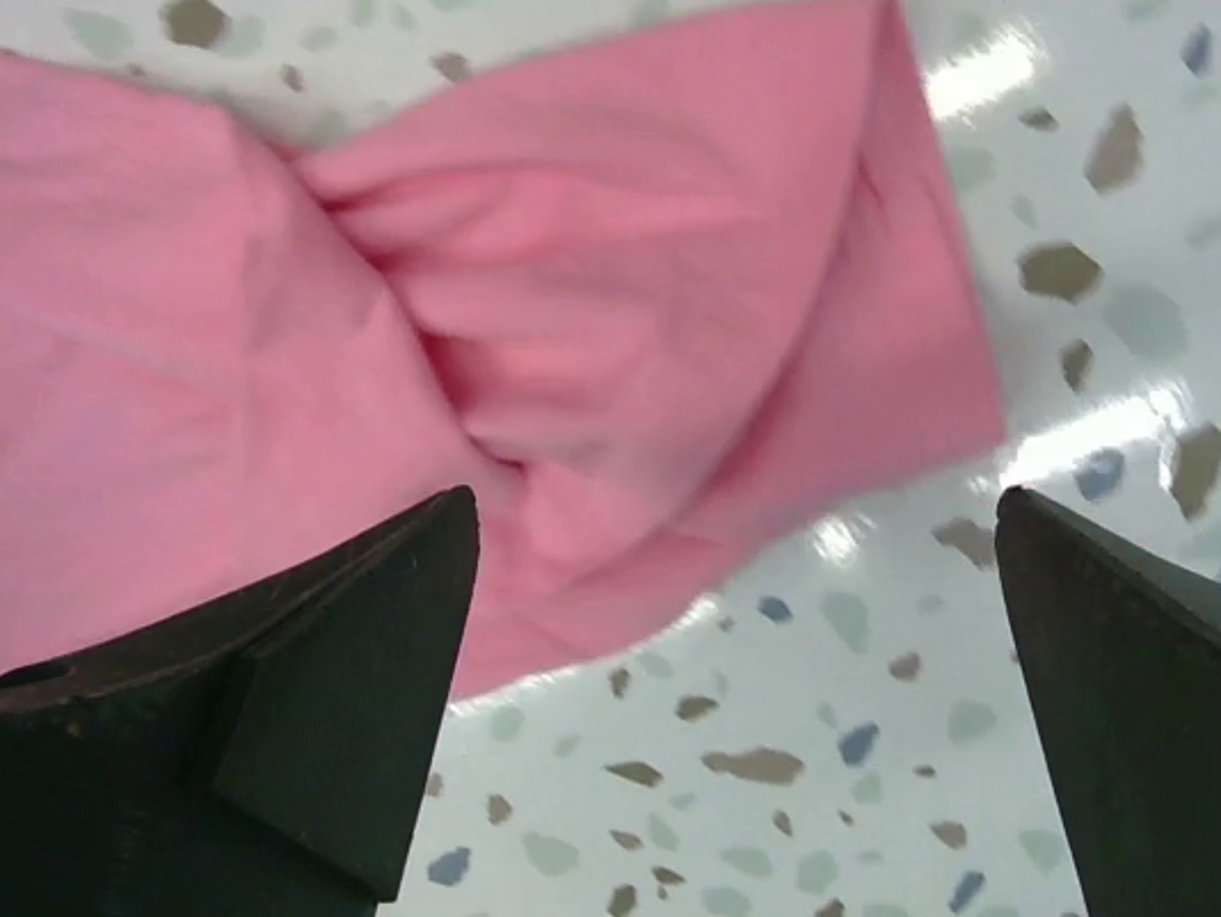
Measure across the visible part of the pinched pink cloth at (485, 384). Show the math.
Real size: about 18.0 cm
Edge pixels: (463, 85), (507, 681)
Size in the image = sqrt((507 - 463)^2 + (681 - 85)^2) = 598 px
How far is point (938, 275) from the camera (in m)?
0.243
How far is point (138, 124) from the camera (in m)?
0.276
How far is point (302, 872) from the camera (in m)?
0.090
